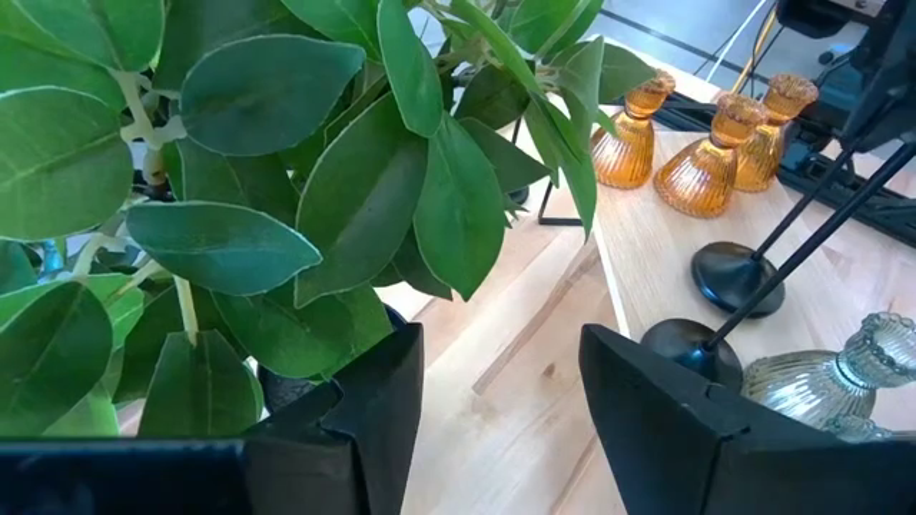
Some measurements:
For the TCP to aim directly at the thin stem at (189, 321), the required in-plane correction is 7 centimeters left and 1 centimeter up.
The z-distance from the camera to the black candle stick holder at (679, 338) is 32 centimeters.
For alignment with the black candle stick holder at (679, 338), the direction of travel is right.
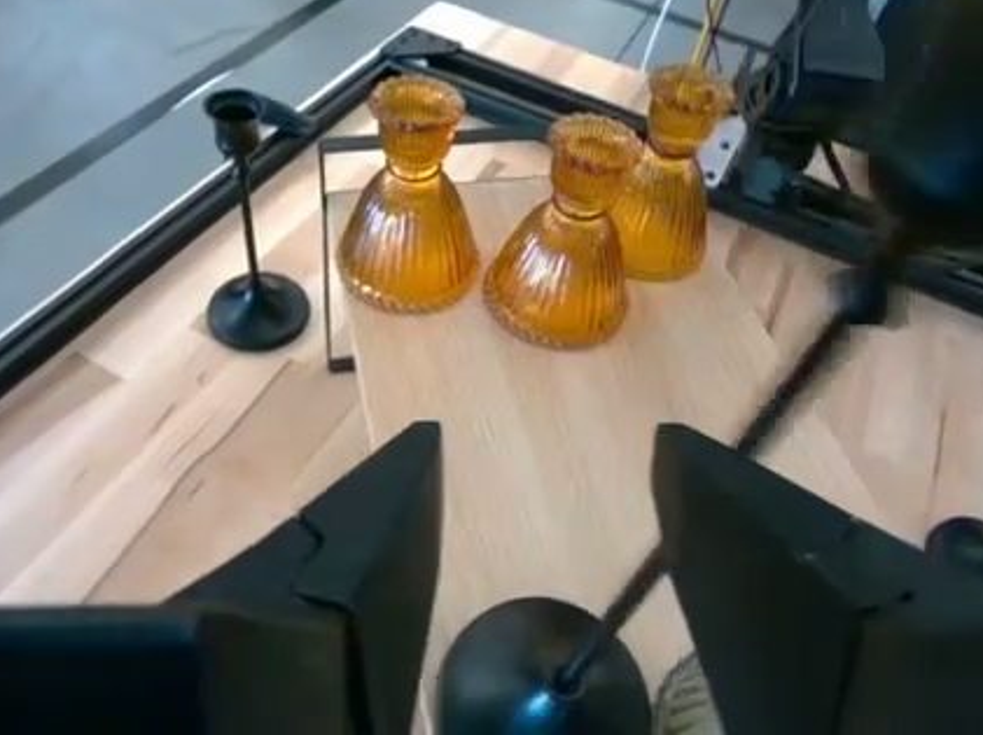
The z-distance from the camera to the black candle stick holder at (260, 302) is 52 centimeters.
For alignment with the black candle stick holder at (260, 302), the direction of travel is left.
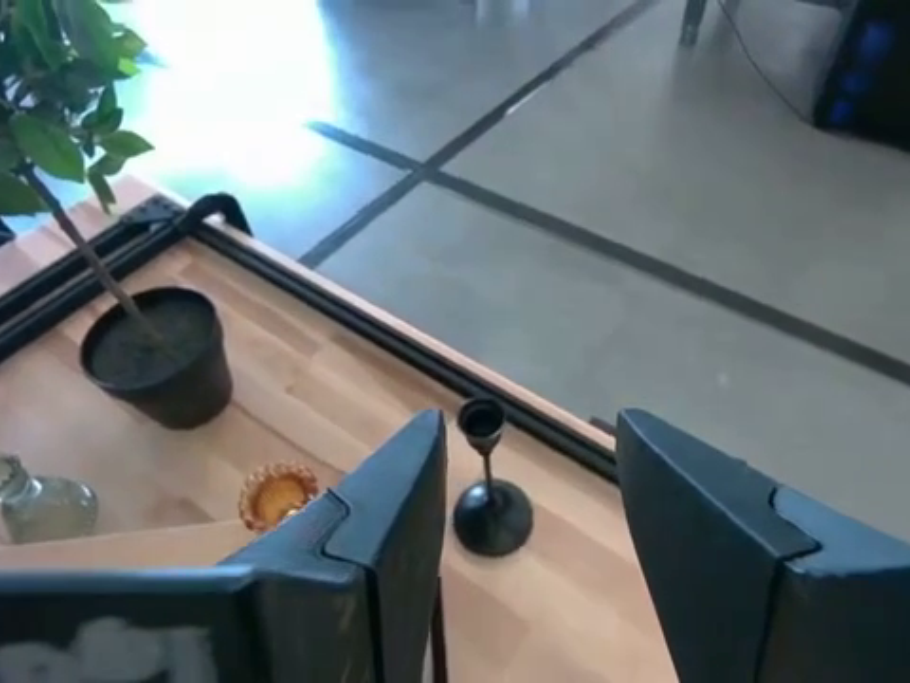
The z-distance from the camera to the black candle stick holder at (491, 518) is 53 centimeters.
